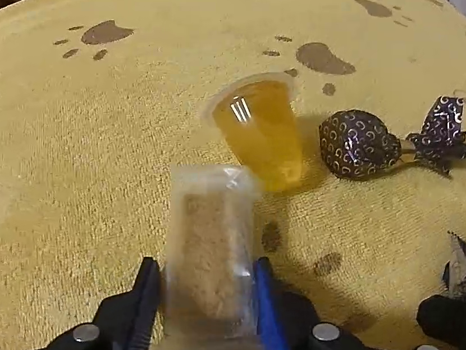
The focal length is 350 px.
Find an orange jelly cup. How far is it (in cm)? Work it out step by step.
Location: (260, 134)
Endpoints: (234, 82), (304, 166)
Size in pixels = sqrt((304 - 234)**2 + (166 - 82)**2) = 109 px
Physical size ~ 4.8 cm
Distance from the camera = focal length * physical size / size in pixels = 350 * 4.8 / 109 = 15.4 cm
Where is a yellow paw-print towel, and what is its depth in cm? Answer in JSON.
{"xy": [39, 151], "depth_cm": 17.3}
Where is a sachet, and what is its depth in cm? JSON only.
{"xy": [465, 272], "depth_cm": 8.7}
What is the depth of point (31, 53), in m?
0.240
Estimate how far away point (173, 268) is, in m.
0.119
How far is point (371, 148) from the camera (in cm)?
14.0
